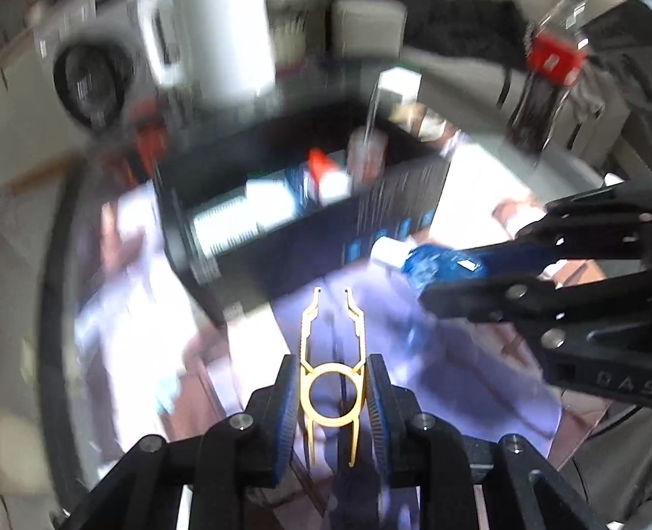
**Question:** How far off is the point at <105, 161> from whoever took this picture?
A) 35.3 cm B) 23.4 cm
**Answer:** A

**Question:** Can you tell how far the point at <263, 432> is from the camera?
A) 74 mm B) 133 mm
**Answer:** A

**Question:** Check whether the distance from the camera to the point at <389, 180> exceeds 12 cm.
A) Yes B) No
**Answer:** A

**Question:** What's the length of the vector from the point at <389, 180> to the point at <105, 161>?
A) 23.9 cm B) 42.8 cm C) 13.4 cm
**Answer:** B

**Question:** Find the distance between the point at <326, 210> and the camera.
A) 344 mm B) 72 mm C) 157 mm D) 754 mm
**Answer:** C

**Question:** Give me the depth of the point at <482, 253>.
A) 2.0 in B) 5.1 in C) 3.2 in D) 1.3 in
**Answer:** B

